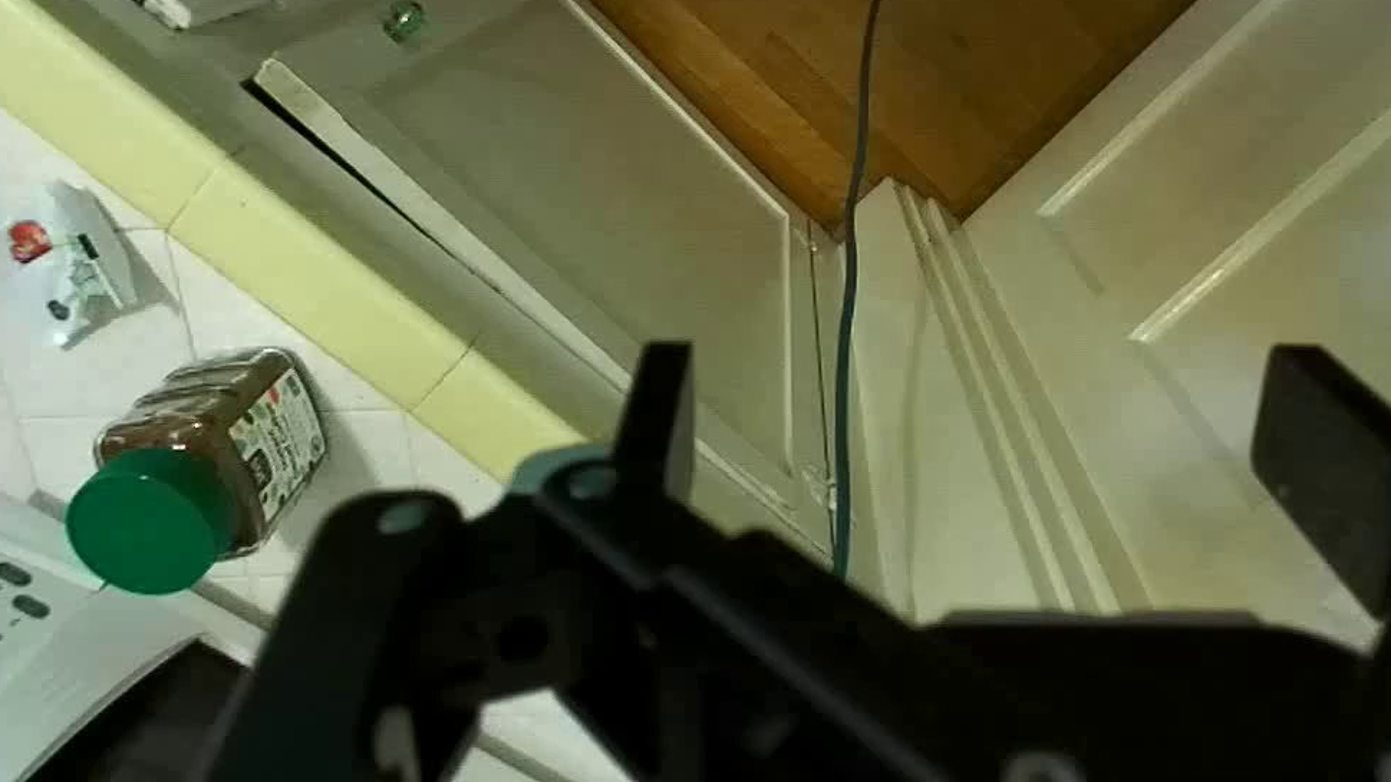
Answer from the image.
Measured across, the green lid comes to 0.066 m.
